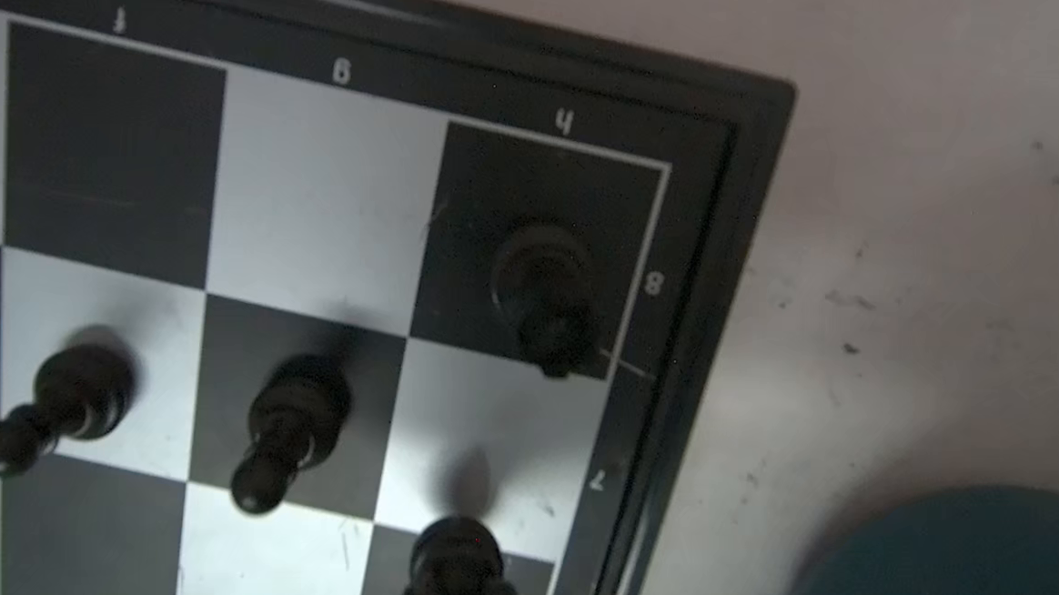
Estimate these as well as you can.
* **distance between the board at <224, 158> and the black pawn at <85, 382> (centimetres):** 4.3
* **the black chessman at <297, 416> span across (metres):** 0.015
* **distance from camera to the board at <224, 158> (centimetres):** 10.0
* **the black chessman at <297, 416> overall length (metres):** 0.028
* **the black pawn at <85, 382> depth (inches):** 4.1
